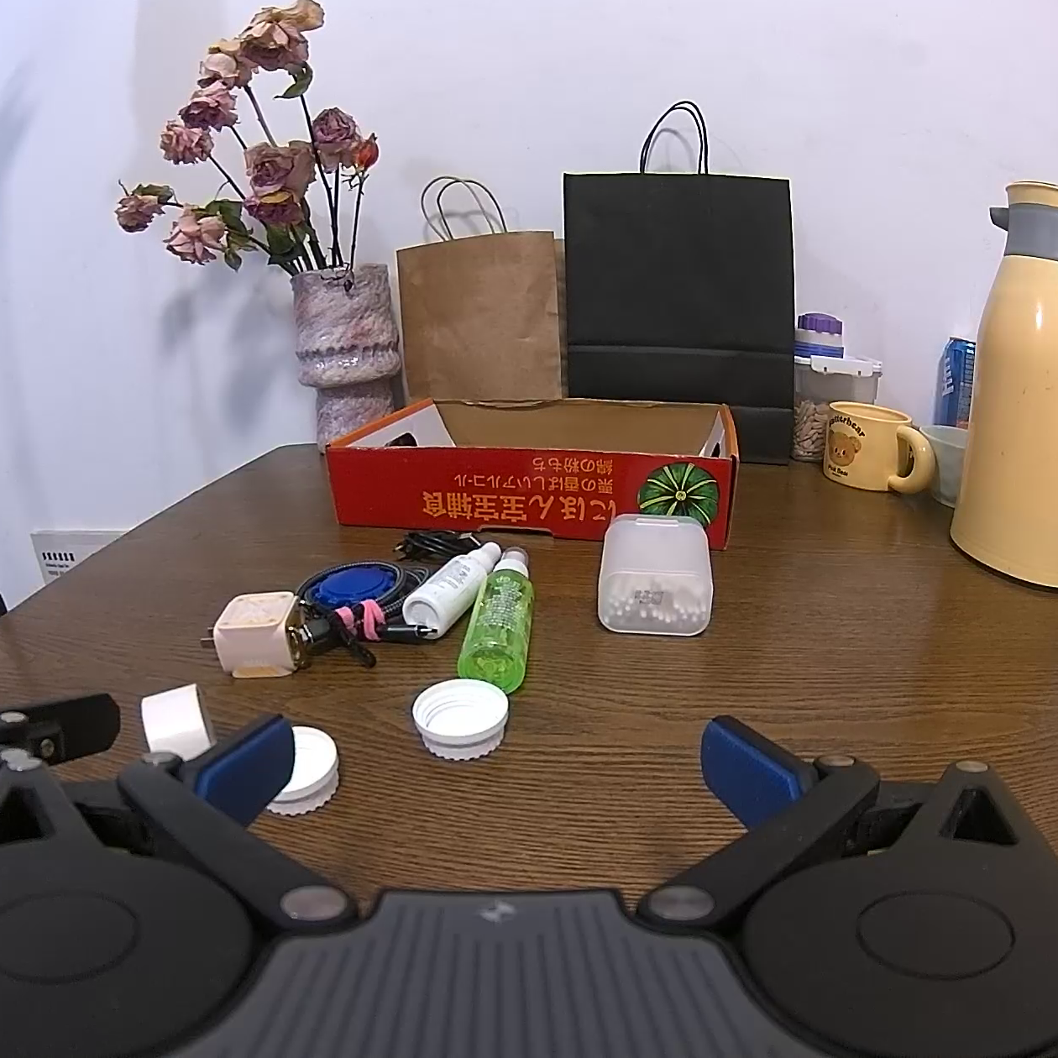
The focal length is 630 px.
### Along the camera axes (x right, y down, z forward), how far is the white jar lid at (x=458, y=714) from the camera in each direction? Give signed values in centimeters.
-1.8, 6.1, 26.4

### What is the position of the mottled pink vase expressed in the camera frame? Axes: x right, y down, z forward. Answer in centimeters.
-18.9, -30.8, 67.9

